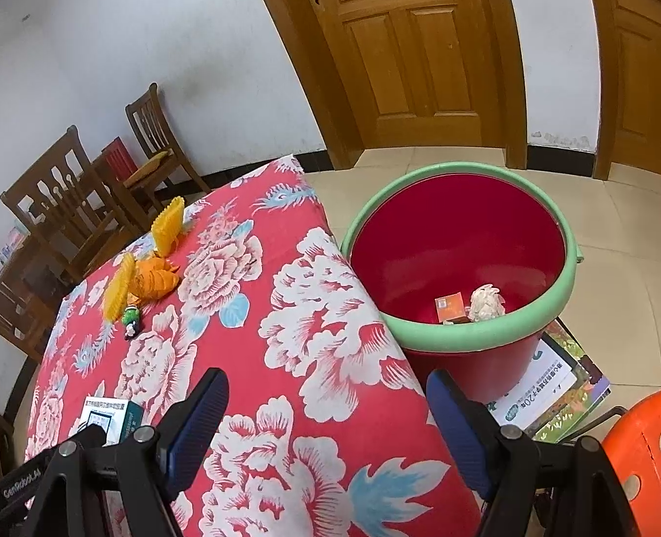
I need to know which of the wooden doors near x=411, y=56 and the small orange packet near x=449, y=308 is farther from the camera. wooden doors
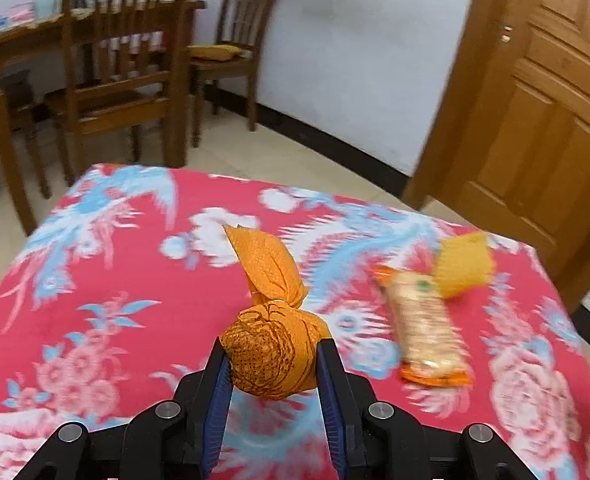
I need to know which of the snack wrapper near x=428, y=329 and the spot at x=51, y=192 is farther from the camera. spot at x=51, y=192
